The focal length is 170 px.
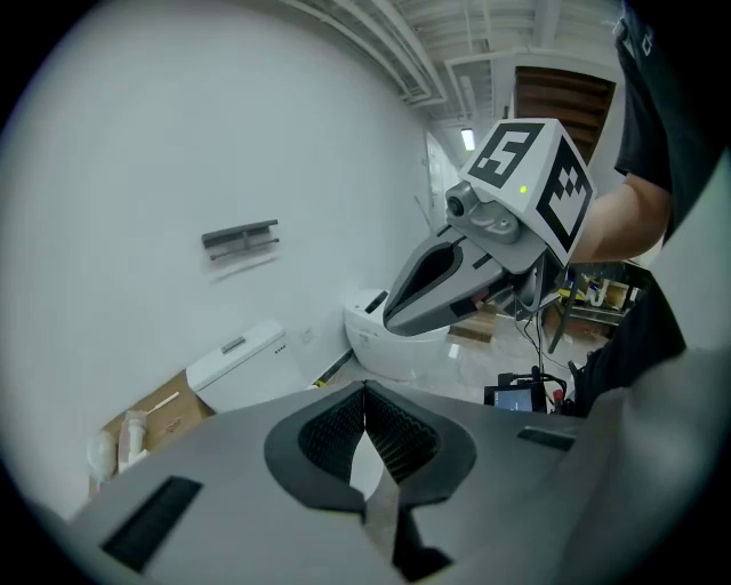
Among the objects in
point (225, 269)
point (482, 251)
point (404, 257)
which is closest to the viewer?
point (482, 251)

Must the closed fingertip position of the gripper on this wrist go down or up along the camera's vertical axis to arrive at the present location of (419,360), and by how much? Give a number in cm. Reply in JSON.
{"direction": "down", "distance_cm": 35.4}

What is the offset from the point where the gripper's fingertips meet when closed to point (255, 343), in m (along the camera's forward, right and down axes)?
(0.398, -0.374, 0.111)

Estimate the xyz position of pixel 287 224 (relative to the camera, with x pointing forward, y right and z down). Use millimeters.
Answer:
(774, -383, -342)

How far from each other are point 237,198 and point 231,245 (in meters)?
0.197

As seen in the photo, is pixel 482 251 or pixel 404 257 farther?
pixel 404 257

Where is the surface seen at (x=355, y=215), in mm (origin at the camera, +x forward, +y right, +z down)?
(1168, -68, -562)

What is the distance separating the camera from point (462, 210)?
0.119 meters

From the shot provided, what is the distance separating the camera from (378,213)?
1.395 meters

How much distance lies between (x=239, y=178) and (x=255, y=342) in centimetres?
65.8

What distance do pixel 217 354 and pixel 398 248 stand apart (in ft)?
5.599

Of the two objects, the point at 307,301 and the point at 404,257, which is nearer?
the point at 307,301

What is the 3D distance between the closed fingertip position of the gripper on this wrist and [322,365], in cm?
114.9

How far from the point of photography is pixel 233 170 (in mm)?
512

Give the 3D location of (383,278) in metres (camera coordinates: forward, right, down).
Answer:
(1.611, 0.168, -0.149)

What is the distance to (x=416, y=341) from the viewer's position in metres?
0.907

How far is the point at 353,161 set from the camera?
1048mm

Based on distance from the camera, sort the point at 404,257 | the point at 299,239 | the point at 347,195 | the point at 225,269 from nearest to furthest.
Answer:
1. the point at 225,269
2. the point at 299,239
3. the point at 347,195
4. the point at 404,257

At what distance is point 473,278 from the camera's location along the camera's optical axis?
0.101 m

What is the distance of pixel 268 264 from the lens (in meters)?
0.737

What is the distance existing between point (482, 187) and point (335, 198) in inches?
42.07

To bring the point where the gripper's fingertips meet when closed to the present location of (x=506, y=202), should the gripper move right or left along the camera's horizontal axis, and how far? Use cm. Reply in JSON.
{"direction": "right", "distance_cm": 7.6}

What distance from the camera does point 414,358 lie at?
0.981 meters

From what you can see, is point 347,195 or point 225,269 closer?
point 225,269

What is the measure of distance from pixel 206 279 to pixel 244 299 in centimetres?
18.5

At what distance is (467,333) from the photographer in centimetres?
138.8

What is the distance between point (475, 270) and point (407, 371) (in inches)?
44.08
